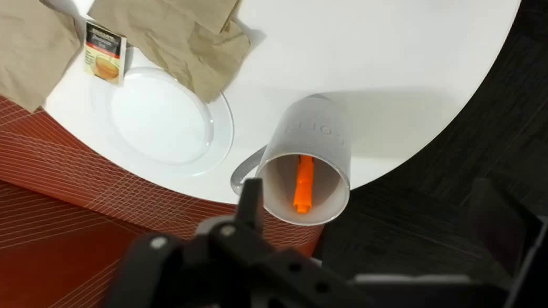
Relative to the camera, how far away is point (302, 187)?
390mm

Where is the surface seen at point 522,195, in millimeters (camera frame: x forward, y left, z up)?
(1301, -862, -146)

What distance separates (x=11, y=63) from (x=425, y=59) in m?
0.485

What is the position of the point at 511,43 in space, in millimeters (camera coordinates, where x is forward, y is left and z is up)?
(1031, -657, 306)

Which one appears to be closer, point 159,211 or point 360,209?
point 159,211

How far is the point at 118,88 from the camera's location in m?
0.476

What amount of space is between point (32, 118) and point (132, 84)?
576mm

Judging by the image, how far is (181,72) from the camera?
44.2 cm

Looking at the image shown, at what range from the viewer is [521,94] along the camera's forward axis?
1104 millimetres

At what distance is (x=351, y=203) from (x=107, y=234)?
875mm

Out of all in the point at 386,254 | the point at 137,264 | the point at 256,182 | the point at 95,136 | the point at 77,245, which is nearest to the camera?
the point at 137,264

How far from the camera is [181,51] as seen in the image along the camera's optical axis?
42.8 centimetres

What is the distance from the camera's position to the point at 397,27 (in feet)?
1.238

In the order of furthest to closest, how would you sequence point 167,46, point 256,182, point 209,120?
point 209,120
point 167,46
point 256,182

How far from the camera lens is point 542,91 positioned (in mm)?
1087

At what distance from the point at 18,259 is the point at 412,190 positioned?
1.202m

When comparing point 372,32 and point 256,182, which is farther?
point 372,32

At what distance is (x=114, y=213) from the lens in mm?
1034

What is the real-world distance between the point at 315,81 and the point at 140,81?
208mm

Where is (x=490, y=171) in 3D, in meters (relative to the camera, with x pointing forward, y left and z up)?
(1.276, -0.733, -0.060)

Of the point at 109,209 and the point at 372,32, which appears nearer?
the point at 372,32

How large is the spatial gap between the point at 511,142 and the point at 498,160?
7.6 cm

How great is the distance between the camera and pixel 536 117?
1135mm
